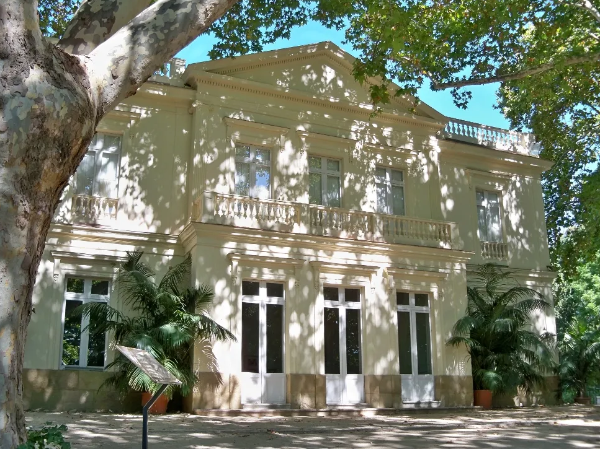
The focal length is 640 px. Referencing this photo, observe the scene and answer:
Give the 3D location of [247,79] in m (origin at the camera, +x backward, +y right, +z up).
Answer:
(-16.34, -1.33, 3.70)

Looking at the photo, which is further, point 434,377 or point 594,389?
point 594,389

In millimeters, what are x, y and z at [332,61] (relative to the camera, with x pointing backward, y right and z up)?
(-17759, 892, 4531)

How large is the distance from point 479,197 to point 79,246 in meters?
12.0

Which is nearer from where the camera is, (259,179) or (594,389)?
(259,179)

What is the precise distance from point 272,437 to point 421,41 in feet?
23.7

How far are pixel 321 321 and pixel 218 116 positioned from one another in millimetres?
5579

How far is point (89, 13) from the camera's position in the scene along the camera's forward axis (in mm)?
5465

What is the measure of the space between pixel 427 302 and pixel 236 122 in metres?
6.67

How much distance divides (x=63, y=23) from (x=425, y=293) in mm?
10872

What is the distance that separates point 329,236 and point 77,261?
574 centimetres

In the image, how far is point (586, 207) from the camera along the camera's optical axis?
60.5ft

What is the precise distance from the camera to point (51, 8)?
1417 cm

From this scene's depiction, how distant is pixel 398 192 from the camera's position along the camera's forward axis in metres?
18.1

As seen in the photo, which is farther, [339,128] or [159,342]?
[339,128]

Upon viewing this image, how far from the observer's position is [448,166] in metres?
19.3

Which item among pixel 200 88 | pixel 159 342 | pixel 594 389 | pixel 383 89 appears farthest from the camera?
pixel 594 389

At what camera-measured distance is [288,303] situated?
14.7 metres

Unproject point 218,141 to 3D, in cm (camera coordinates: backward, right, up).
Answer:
(-1562, -198, 203)

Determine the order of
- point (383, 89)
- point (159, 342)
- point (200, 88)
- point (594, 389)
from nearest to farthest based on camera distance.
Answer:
point (383, 89), point (159, 342), point (200, 88), point (594, 389)

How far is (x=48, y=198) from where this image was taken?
15.0ft

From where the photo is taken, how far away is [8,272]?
4229 mm

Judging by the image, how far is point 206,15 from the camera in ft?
18.4
